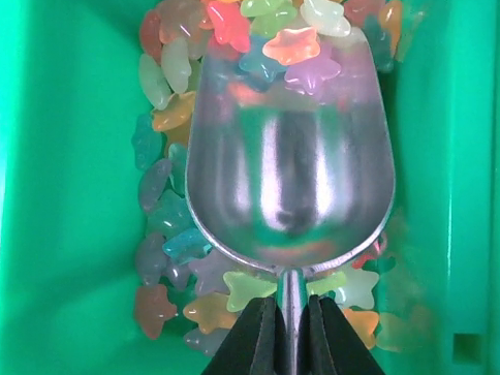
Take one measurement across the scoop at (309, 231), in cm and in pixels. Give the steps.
Real size ≈ 4.5 cm
Edge pixels: (208, 240), (383, 225)
Apparent size = √((383 - 208)² + (240 - 225)²) = 176 px
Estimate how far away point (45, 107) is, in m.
0.103
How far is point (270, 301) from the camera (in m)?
0.088
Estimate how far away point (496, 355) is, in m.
0.086
